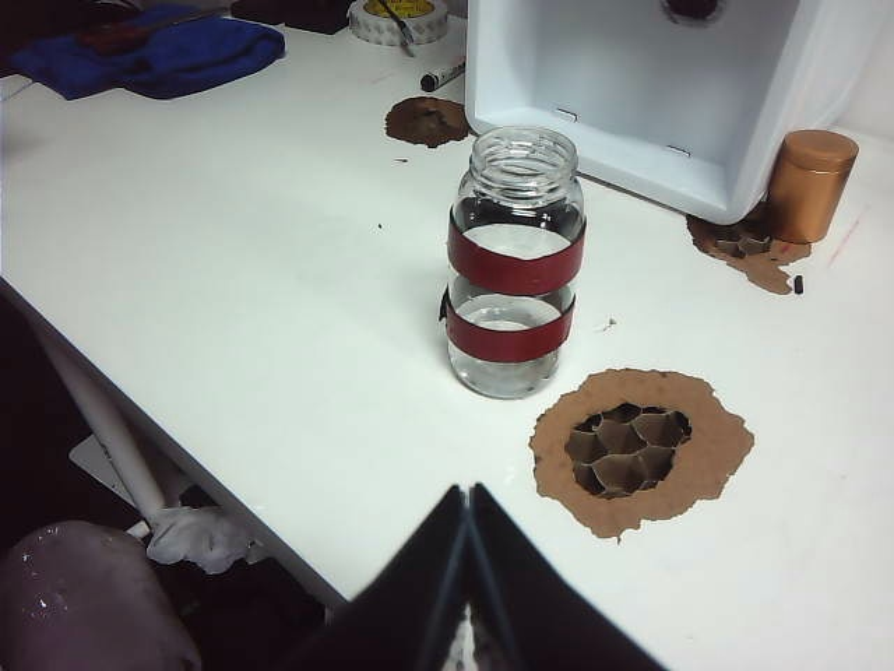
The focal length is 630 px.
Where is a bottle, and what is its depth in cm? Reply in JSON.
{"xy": [517, 215], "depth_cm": 26.9}
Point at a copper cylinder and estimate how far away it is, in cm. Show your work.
Position in the image: (815, 161)
Edges: (773, 173), (838, 197)
Apparent span = sqrt((838 - 773)^2 + (197 - 173)^2) = 69 px
Real span ≈ 4.5 cm
Depth = focal length * real span / apparent span = 630 * 4.5 / 69 = 41.1 cm
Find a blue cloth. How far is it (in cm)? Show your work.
Position in the image: (200, 55)
Edges: (32, 78), (284, 45)
Apparent span = sqrt((284 - 32)^2 + (78 - 45)^2) = 254 px
Real span ≈ 25.2 cm
Depth = focal length * real span / apparent span = 630 * 25.2 / 254 = 62.5 cm
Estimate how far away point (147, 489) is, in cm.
93.4
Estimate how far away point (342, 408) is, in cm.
33.5
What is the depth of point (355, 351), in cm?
36.7
